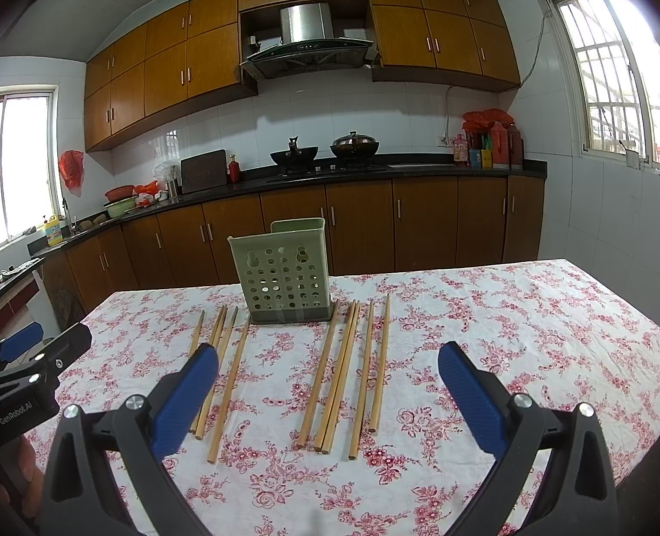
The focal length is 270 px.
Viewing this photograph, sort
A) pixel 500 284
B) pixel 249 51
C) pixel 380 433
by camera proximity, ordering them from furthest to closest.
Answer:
1. pixel 249 51
2. pixel 500 284
3. pixel 380 433

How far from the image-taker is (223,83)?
52.95 inches

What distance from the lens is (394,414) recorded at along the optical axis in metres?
0.23

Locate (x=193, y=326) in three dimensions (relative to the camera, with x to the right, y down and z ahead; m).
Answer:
(-0.234, 0.099, 0.406)

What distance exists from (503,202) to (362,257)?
1013mm

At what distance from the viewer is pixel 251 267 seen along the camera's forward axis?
14.31 inches

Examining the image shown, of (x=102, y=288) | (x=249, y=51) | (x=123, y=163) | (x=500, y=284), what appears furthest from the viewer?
(x=123, y=163)

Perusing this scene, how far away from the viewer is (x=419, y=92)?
1676mm

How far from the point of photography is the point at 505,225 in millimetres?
1495

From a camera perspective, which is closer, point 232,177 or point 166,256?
point 166,256

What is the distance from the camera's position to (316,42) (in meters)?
1.18

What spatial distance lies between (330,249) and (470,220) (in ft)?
2.97

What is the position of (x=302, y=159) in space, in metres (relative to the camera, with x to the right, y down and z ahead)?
(-0.173, -0.676, 1.565)

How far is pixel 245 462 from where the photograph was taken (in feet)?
0.61

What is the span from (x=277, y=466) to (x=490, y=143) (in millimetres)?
2187

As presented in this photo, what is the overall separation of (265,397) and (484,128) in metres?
2.14

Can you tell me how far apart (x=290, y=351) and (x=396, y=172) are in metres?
1.32

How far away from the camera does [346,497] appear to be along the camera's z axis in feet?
0.50

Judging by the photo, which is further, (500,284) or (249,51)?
(249,51)

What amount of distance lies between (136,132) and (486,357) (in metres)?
2.68

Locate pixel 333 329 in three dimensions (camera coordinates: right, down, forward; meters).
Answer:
(0.005, 0.087, 0.371)

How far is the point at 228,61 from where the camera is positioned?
1278mm
